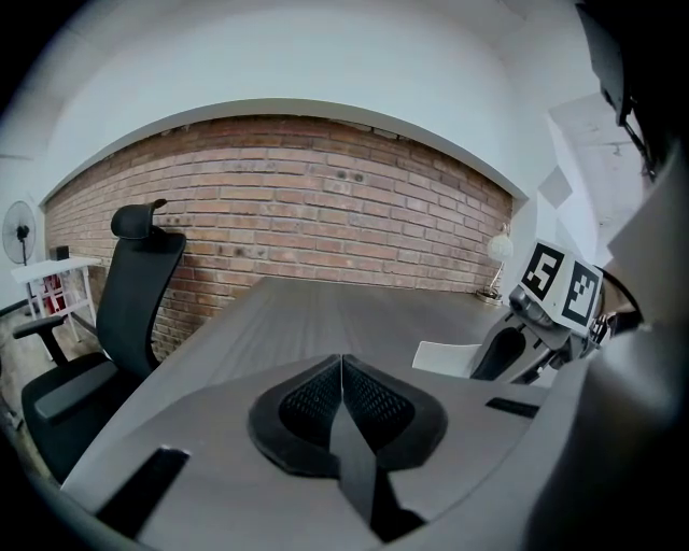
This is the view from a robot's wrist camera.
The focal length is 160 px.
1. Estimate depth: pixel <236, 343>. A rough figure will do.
About 23 cm
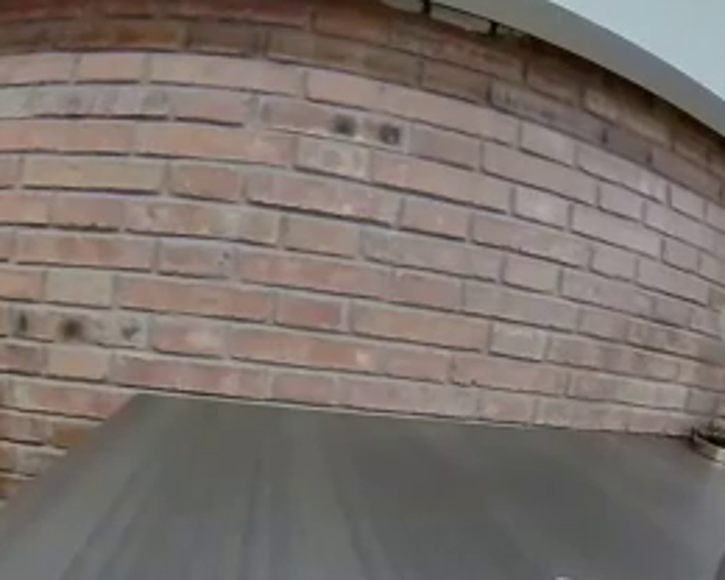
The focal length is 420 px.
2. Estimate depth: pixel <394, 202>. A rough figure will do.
About 67 cm
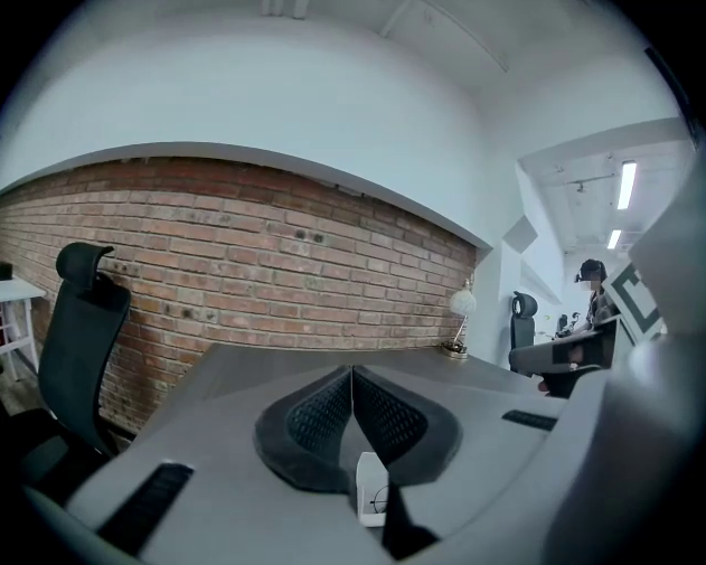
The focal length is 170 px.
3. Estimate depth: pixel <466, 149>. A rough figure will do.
About 80 cm
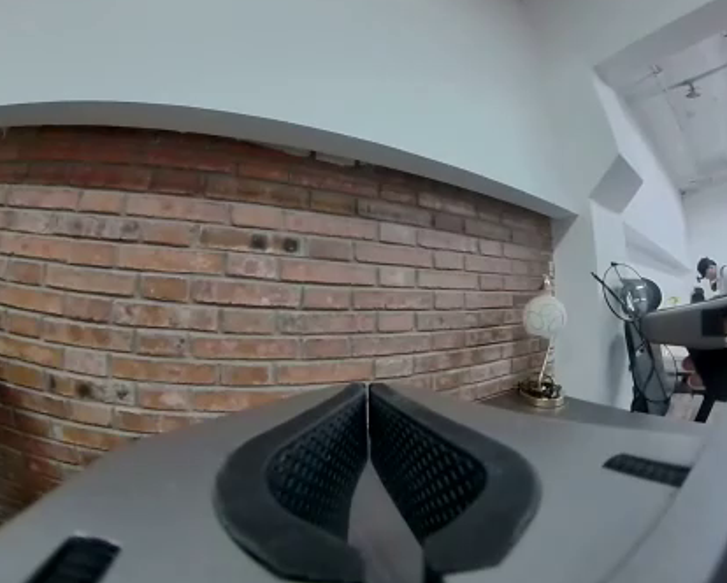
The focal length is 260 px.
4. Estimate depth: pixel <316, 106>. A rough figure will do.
About 46 cm
